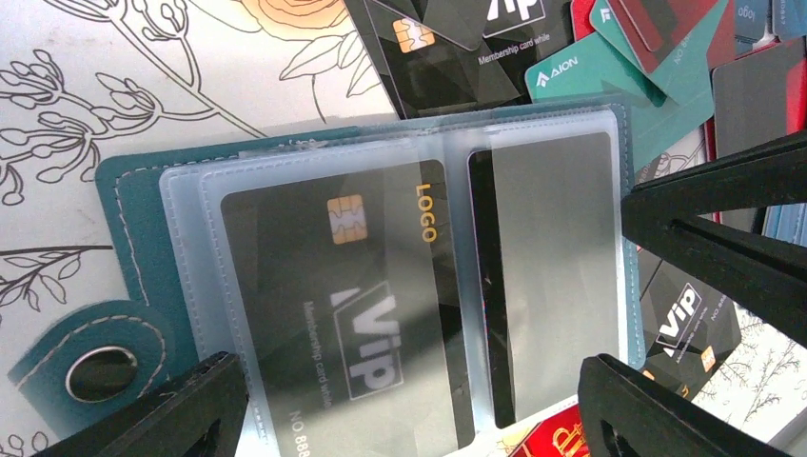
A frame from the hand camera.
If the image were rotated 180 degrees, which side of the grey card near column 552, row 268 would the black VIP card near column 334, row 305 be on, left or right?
right
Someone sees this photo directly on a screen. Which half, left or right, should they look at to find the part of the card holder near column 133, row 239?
left
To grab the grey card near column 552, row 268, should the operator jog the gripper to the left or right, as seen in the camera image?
right
